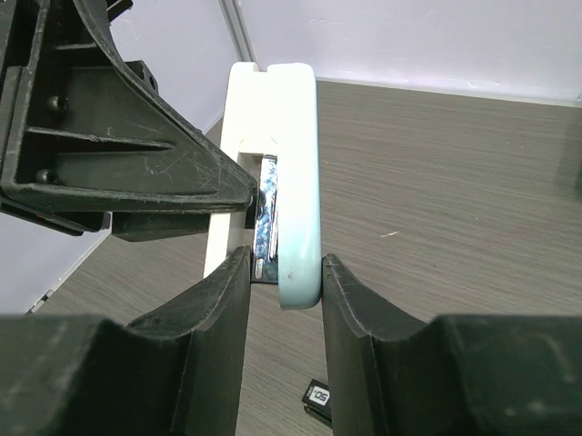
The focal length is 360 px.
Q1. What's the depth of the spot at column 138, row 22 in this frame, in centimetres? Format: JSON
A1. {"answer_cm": 61.2}

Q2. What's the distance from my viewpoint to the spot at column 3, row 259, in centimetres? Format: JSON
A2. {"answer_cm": 53.9}

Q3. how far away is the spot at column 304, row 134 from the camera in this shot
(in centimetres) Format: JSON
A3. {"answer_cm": 14.3}

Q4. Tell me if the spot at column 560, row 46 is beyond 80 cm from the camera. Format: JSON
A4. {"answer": false}

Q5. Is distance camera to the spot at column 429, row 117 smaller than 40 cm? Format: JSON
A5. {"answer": false}

